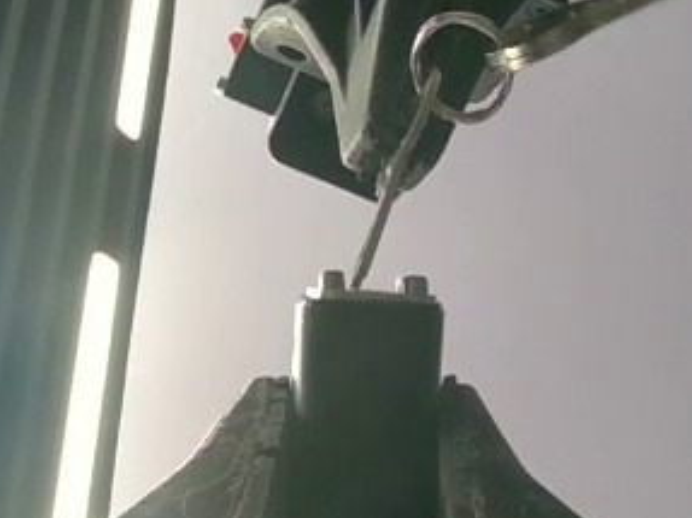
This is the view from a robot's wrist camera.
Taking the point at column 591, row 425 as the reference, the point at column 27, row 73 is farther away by 2.1 metres.
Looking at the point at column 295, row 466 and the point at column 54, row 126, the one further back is the point at column 54, row 126.
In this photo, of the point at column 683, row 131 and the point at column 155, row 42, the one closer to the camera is the point at column 683, row 131.
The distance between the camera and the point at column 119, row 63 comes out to 3.4 metres.
